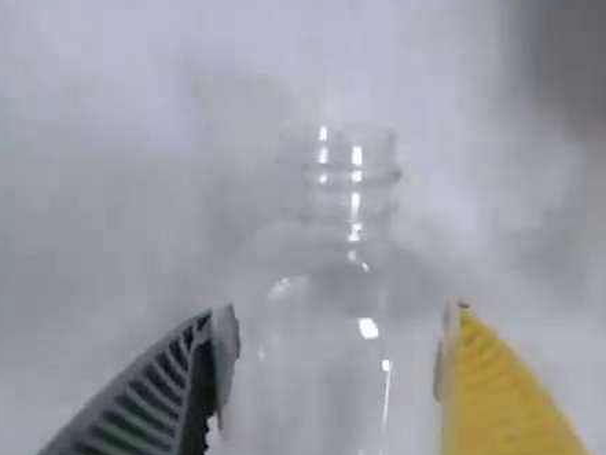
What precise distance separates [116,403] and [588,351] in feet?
0.330

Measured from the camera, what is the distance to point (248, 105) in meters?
0.124

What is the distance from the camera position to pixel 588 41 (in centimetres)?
11.9

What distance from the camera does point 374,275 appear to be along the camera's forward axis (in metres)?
0.127

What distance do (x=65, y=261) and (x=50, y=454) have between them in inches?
2.18

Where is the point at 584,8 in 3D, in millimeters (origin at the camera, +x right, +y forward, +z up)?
(53, 118, 41)

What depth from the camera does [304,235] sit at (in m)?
0.126

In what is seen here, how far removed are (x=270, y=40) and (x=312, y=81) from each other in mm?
11

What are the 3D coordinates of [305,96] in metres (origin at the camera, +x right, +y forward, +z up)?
(0.001, 0.124, 0.026)

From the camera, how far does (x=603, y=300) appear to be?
0.134 meters

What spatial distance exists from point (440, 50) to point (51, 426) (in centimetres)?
12.1

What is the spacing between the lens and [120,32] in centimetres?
12.1

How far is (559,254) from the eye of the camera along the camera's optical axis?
0.432 ft

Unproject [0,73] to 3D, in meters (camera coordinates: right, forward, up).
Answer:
(-0.060, 0.124, 0.031)

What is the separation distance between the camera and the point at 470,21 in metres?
0.119

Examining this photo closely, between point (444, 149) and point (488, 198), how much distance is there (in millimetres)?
14

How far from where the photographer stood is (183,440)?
9.4 cm

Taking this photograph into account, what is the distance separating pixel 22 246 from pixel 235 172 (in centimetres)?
5.0
